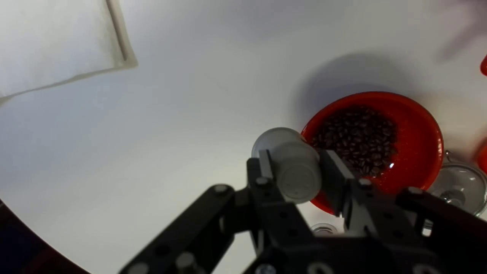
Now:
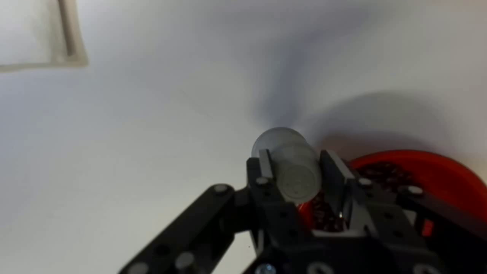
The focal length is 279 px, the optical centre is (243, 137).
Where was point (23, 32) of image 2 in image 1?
[94, 48]
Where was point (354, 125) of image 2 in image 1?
[333, 81]
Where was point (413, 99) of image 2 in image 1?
[374, 55]
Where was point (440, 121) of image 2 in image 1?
[398, 68]
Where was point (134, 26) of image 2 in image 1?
[166, 32]
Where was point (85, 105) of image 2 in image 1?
[139, 94]
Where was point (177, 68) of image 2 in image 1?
[199, 58]
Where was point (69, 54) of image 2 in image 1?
[124, 59]
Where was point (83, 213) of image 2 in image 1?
[147, 173]
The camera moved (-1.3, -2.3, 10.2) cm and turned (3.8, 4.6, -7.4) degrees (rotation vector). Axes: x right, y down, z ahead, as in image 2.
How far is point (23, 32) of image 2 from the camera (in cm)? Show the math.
Same point in image 1: (94, 48)
Lens distortion: small
Without the rotation = (94, 48) rotated by (-3.8, -4.6, 7.4) degrees = (80, 44)
Parallax in x = 80 - 23 = 57 px
Pixels from centre = 80 - 243 = -163 px
Depth = (focal length * move right - pixels from centre * move ahead) / parallax = (279 * (-1.3) - (-163) * 10.2) / 57 = (-362.7 - (-1662.6)) / 57 = 1299.9 / 57 = 22.8 cm
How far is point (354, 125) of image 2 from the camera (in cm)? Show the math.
Same point in image 1: (333, 81)
Lens distortion: small
Without the rotation = (333, 81) rotated by (-3.8, -4.6, 7.4) degrees = (313, 111)
Parallax in x = 313 - 354 = -41 px
Pixels from centre = 313 - 243 = 70 px
Depth = (focal length * move right - pixels from centre * move ahead) / parallax = (279 * (-1.3) - 70 * 10.2) / (-41) = (-362.7 - 714) / (-41) = -1076.7 / (-41) = 26.3 cm
